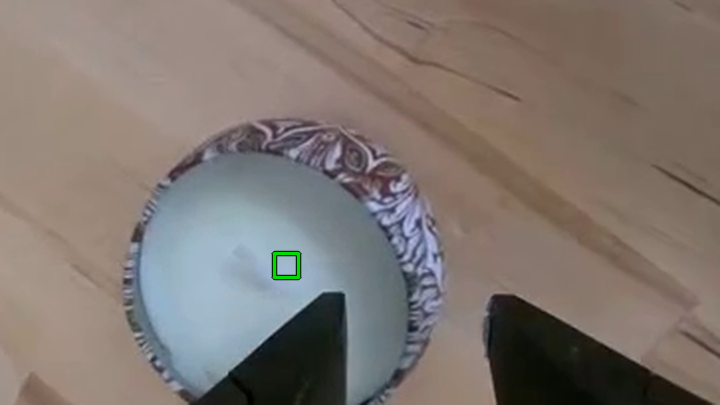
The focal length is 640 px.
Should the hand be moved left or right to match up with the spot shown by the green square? Left
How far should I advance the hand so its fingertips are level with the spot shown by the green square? Approx. 0.013 meters
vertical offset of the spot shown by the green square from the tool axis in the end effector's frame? 0.004 meters up
